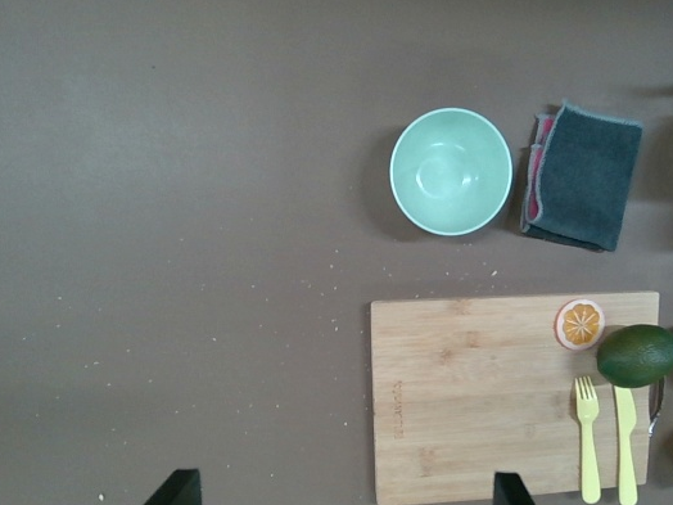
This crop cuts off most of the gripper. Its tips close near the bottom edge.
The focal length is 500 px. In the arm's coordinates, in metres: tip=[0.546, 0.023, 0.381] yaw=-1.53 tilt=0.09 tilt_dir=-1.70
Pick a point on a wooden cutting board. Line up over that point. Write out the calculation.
Wooden cutting board: pixel (474, 374)
Where the gripper would land: (340, 312)
Error right in the picture ≈ 0.147 m
Error up in the picture ≈ -0.072 m
Picture right, in the arm's axes = (cos(yaw), sin(yaw)) = (cos(-1.53), sin(-1.53)) = (0.041, -0.999)
Picture up, in the arm's axes = (-sin(yaw), cos(yaw)) = (0.999, 0.041)
Move = error right · picture right + error up · picture up = 0.147 · (0.041, -0.999) + (-0.072) · (0.999, 0.041) = (-0.066, -0.150) m
New position = tip + move = (0.546, 0.023) + (-0.066, -0.150) = (0.480, -0.127) m
Distance to move = √((-0.066)² + (-0.150)²) = 0.164 m
Lined up before the move (within 0.02 m)? 0.164 ≥ 0.02, so no
